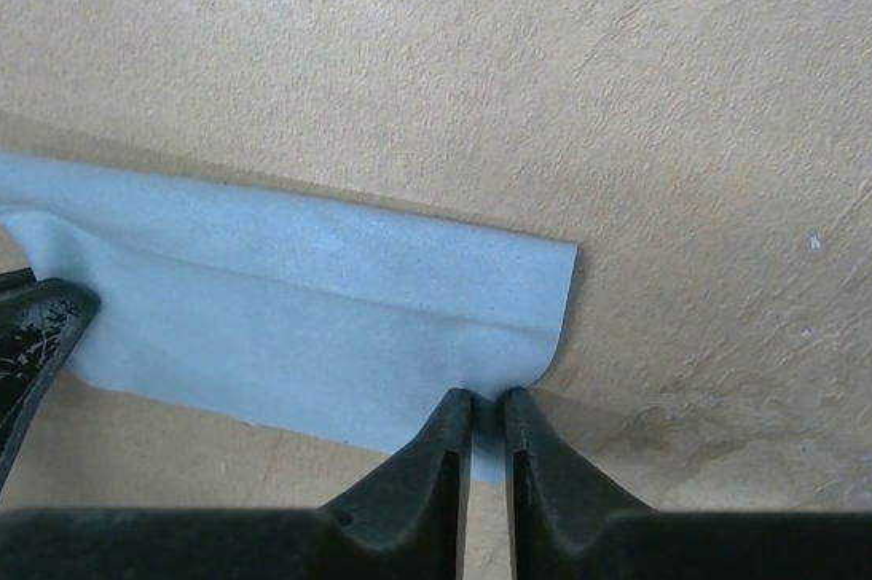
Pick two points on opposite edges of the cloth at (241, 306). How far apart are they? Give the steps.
Actual span ≈ 12.7 cm
Opposite edges: (35, 270), (550, 360)
Span in pixels = √((550 - 35)² + (360 - 270)²) = 523 px
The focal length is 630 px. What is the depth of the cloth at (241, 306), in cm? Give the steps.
Depth = focal length × actual span / span in pixels = 630 × 12.7 / 523 = 15.3 cm
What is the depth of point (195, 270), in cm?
15.0
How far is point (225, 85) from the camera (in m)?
0.13
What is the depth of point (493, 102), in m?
0.12
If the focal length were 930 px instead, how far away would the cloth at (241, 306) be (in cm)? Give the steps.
Depth = focal length × actual span / span in pixels = 930 × 12.7 / 523 = 22.6 cm
